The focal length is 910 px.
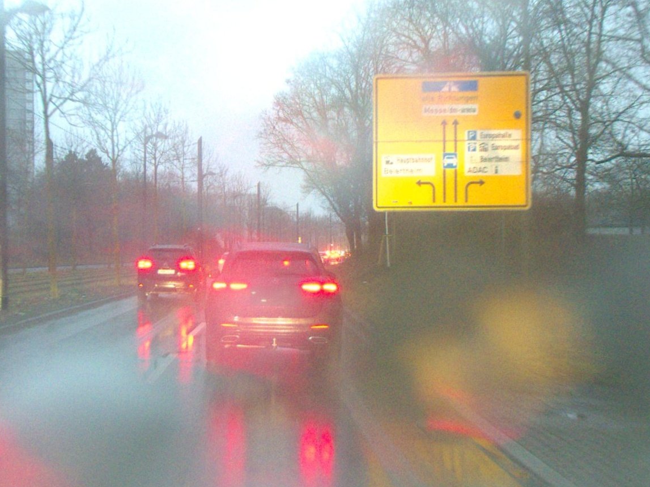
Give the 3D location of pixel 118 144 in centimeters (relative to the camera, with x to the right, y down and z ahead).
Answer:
(-759, -348, 3336)

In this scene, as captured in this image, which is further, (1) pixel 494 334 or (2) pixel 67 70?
(2) pixel 67 70

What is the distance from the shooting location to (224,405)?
1130 centimetres

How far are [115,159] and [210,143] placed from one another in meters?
13.6

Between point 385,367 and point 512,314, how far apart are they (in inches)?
312

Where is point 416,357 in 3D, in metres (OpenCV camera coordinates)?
(1.15, 1.37, 11.56)

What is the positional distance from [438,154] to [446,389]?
1109 cm

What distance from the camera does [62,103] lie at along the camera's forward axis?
80.7 ft

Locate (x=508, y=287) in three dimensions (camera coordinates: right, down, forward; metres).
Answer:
(5.46, 1.27, 27.78)

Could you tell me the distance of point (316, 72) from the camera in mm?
20847

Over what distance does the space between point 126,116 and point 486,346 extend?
23.2 metres

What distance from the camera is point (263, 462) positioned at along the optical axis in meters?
11.2

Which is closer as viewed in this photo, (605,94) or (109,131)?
(605,94)

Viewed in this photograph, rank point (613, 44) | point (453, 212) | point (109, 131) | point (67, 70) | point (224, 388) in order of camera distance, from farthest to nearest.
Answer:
point (109, 131) → point (67, 70) → point (453, 212) → point (613, 44) → point (224, 388)

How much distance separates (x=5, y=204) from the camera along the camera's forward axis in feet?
61.8

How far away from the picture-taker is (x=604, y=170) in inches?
807

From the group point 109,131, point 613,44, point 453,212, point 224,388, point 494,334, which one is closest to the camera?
point 224,388

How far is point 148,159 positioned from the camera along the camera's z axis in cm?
4347

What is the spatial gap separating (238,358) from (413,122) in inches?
426

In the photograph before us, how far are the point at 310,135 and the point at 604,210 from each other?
22.0ft

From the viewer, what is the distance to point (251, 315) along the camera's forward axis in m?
11.4

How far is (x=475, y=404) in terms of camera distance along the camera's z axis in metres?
9.43

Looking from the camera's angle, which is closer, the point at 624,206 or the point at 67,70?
the point at 624,206
